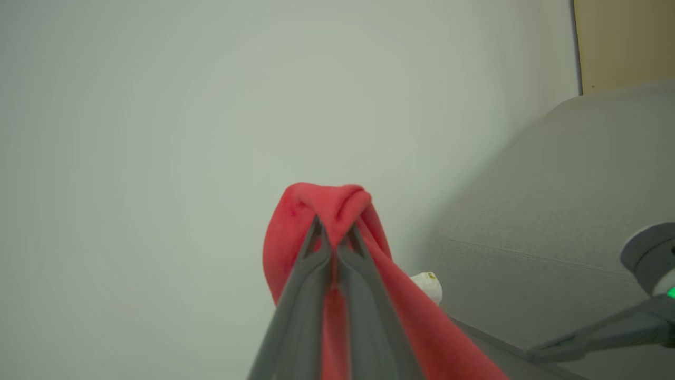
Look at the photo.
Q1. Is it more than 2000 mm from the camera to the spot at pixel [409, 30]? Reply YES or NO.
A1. NO

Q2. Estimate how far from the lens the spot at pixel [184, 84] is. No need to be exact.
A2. Looking through the camera, the spot at pixel [184, 84] is about 397 mm away.

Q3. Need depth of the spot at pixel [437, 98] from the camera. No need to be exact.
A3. In this image, the depth of the spot at pixel [437, 98] is roughly 727 mm.

